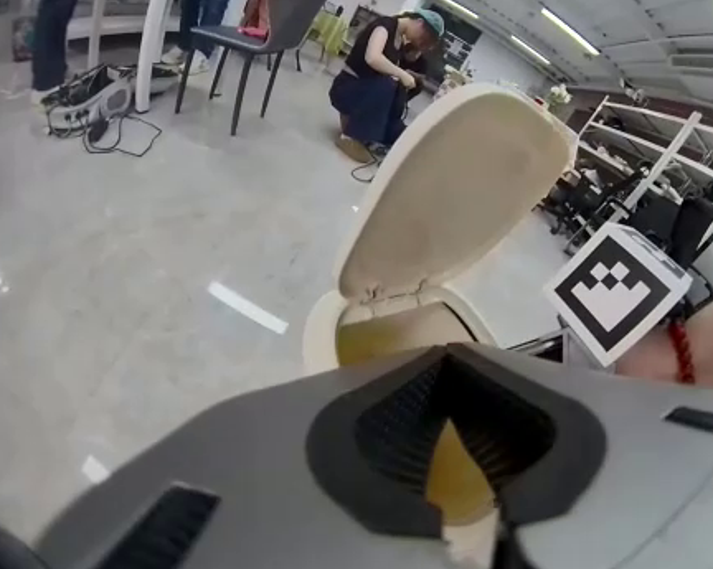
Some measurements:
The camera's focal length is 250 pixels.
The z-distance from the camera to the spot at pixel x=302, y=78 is 1951 millimetres.
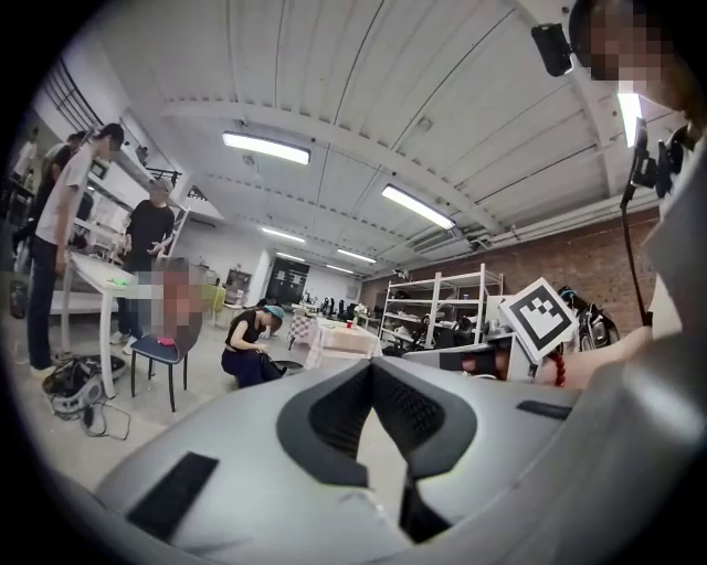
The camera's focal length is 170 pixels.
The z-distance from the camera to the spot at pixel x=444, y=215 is 2082 millimetres.
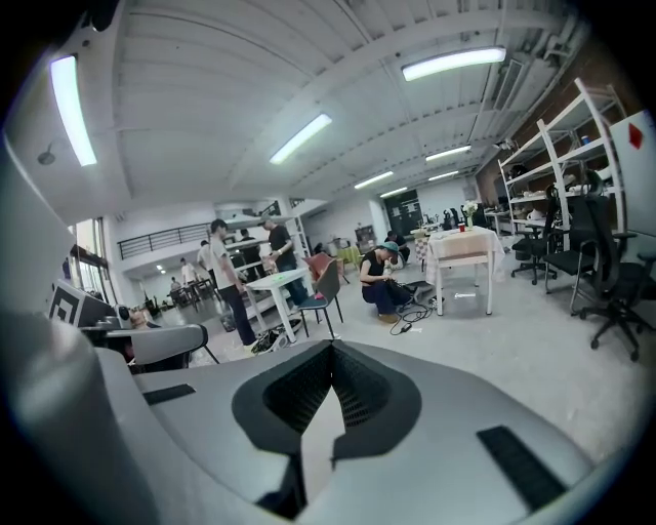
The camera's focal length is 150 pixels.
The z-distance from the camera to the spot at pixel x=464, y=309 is 1273 millimetres.
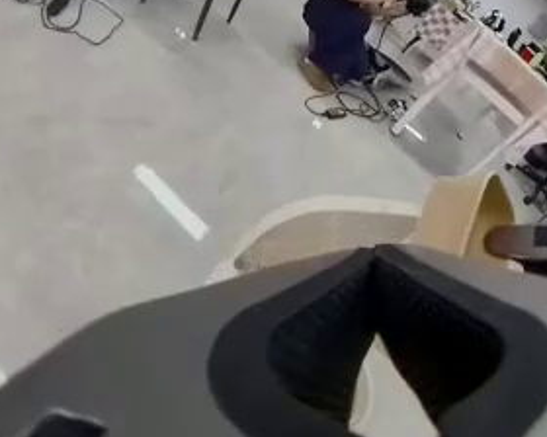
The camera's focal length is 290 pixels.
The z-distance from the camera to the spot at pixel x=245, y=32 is 1376 millimetres.
